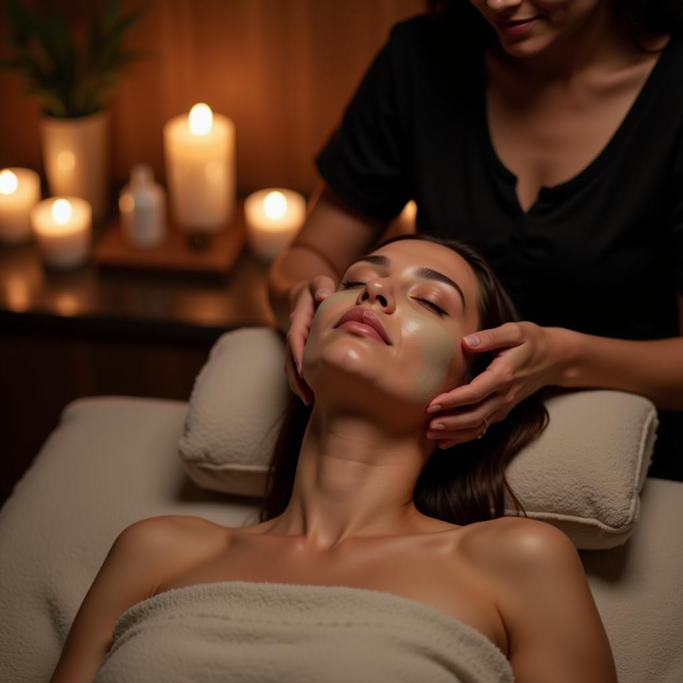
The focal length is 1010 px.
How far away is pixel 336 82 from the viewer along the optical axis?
2242 mm

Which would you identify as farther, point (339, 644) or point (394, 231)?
point (394, 231)

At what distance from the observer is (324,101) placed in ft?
7.46

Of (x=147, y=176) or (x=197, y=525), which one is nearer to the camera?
(x=197, y=525)

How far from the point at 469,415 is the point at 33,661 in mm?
662

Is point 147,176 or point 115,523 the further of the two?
point 147,176

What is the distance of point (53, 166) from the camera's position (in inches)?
90.0

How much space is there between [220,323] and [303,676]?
1.12 meters

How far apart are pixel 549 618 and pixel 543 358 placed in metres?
0.35

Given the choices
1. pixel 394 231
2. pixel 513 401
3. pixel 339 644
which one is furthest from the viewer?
pixel 394 231

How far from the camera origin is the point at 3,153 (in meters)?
2.47

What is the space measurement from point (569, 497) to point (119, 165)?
152 centimetres

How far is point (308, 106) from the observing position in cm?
228

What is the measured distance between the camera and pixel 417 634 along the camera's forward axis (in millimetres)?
1086

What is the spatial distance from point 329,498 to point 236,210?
121cm

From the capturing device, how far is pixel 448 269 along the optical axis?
1378 mm

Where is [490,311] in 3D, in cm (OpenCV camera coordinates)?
(21, -4, 141)

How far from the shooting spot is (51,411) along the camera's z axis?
2389mm

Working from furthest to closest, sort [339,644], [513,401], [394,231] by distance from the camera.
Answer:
[394,231], [513,401], [339,644]

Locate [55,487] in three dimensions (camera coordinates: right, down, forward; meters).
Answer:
(-0.44, 0.23, 1.56)

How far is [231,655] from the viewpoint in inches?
42.6

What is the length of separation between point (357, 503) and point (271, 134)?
4.10 feet

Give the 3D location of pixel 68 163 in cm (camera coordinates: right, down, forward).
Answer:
(-62, -40, 227)
